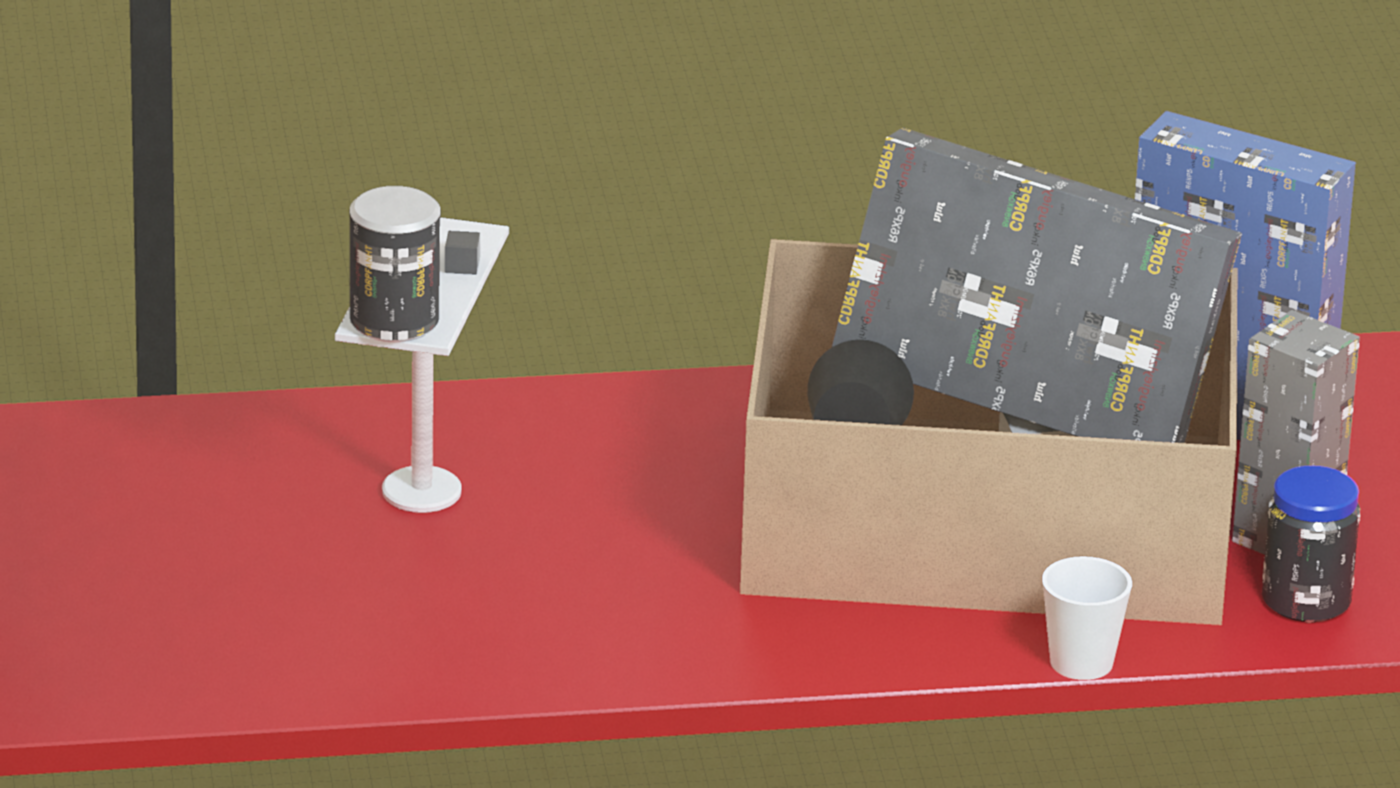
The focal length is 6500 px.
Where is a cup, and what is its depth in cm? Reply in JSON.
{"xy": [1084, 614], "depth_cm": 526.5}
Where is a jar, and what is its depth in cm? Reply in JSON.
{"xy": [1311, 544], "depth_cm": 534.6}
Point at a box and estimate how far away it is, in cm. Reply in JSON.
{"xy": [1037, 291], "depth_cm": 545.3}
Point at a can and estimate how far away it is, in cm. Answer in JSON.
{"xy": [394, 264], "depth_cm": 528.6}
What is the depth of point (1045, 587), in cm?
528.0
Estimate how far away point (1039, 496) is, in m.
5.33
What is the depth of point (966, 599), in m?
5.39
